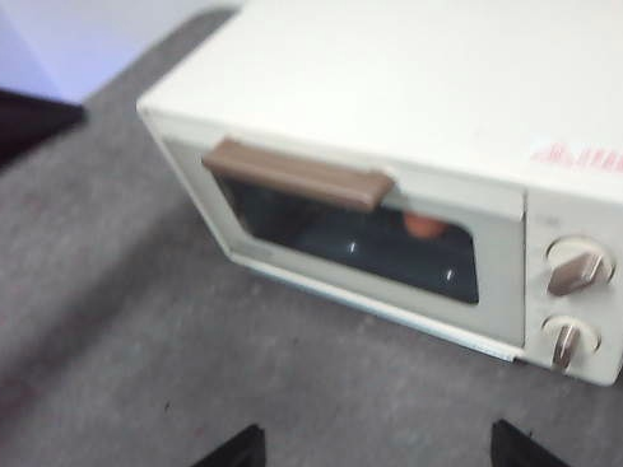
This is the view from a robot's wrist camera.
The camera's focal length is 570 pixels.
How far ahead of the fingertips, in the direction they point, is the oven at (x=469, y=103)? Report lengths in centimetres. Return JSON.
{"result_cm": 25.5}
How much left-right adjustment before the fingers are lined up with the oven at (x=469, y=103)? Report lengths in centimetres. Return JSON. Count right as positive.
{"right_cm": 5.4}
